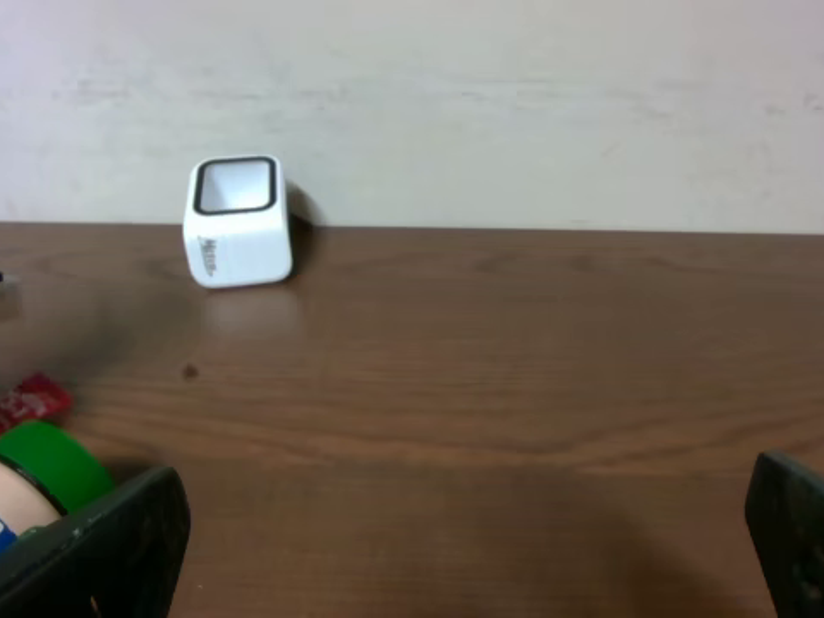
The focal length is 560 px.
1. With fake shallow focus locked on the nearest part of the scene, which of the white barcode scanner or the green cap at pixel column 40, row 448 would look softer? Format: JSON
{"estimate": "the white barcode scanner"}
2. Ranked by vertical place in the image, with rank 1 nearest the top edge, which of the white barcode scanner or the green cap at pixel column 40, row 448 has the lower-numbered rank? Format: JSON
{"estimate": "the white barcode scanner"}
